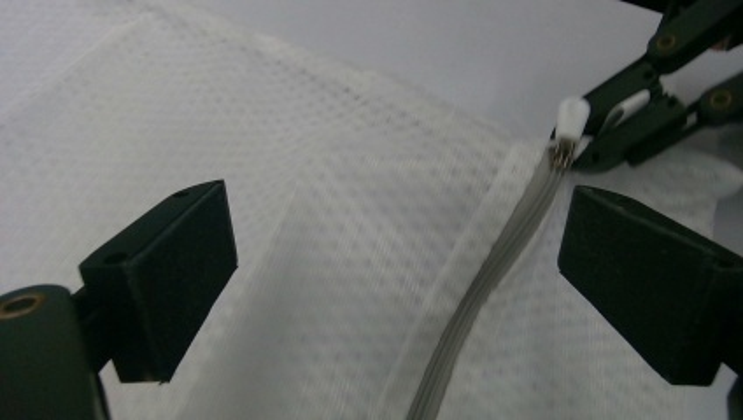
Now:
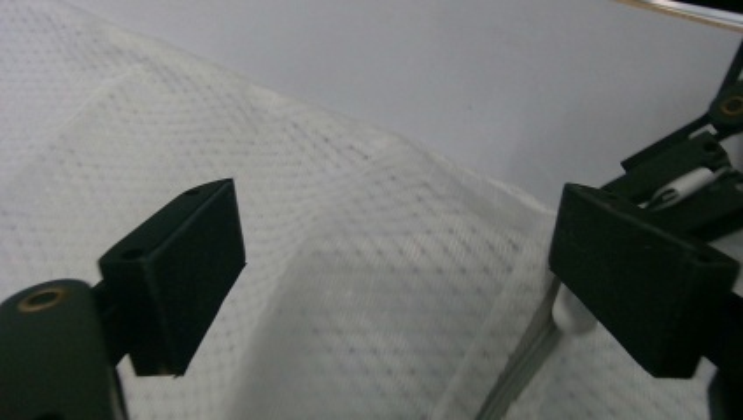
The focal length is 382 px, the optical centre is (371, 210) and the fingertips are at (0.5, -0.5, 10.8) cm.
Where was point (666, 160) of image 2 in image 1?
[615, 86]
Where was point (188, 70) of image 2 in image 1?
[196, 17]
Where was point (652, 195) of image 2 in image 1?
[605, 117]
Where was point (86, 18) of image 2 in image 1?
out of view
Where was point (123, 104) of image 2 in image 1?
[134, 46]
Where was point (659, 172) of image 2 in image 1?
[610, 96]
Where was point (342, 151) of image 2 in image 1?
[340, 92]
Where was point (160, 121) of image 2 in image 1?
[170, 62]
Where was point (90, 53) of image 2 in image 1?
[102, 1]
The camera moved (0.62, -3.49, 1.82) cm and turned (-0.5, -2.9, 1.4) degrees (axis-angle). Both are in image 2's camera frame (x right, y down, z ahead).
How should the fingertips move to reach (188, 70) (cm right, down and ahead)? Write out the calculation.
Match in image 1: (196, 17)
Lens distortion: small
With the camera's turn undone = (196, 17) rotated by (0.5, 2.9, -1.4) degrees = (214, 21)
Disparity in y = 21 − 70 = -49 px
Pixels from centre = 21 − 210 = -189 px
Depth = (focal length × move down − pixels from centre × move ahead) / disparity = (382 × (-3.49) − (-189) × 1.82) / (-49) = (-1333.18 − (-343.98)) / (-49) = -989.2 / (-49) = 20.2 cm
Right of the camera = (x − centre x) × depth / focal length = (188 − 371) × 20.2 / 382 = -9.7 cm
Down from the camera = (y − centre y) × depth / focal length = (70 − 210) × 20.2 / 382 = -7.4 cm
From the fingertips = (right, down, depth) − fingertips = (-9.7, -7.4, 20.2) − (0.5, -0.5, 10.8) = (-10.2, -6.9, 9.4) cm
Between the fingers? no
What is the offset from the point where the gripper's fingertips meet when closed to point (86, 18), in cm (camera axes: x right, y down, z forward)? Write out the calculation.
Match in image 1: out of view, so can't triangulate
Depth ≈ 23.0 cm
Right of the camera ≈ -17.4 cm
Down from the camera ≈ -11.7 cm
From the fingertips = (right, down, depth) − fingertips = (-17.4, -11.7, 23.0) − (0.5, -0.5, 10.8) = (-17.9, -11.2, 12.2) cm
Between the fingers? no
